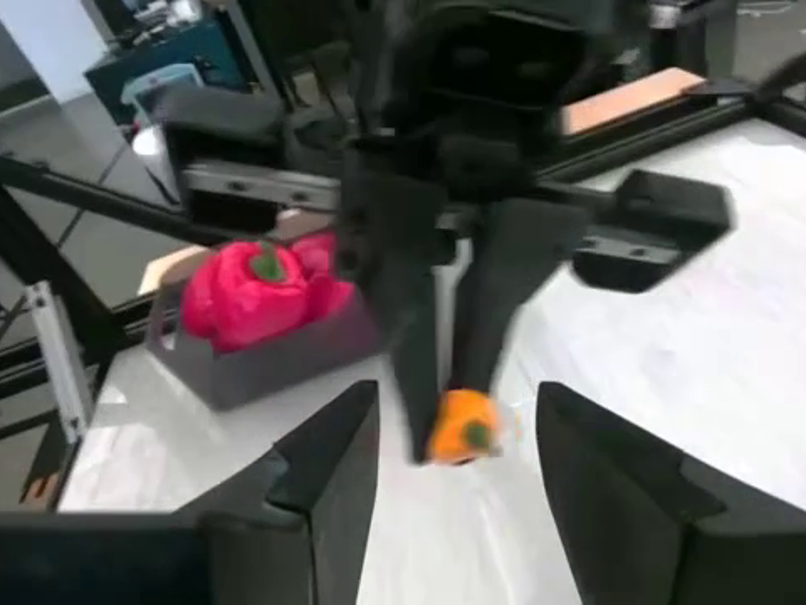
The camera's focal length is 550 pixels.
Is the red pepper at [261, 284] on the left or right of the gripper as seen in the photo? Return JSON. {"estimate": "left"}
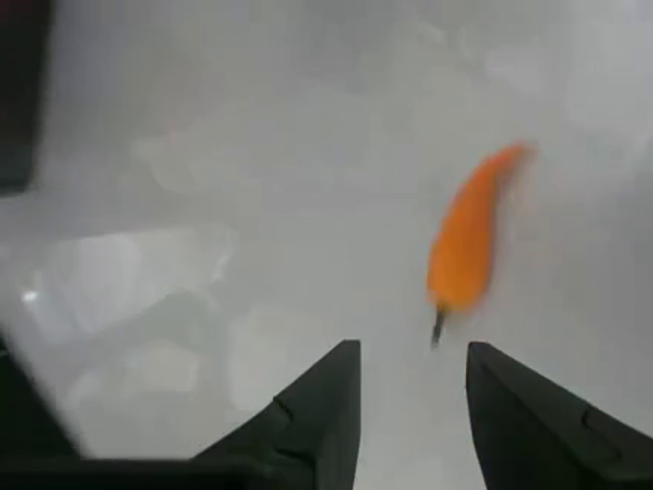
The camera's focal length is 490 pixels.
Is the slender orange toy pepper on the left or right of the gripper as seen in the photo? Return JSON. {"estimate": "right"}
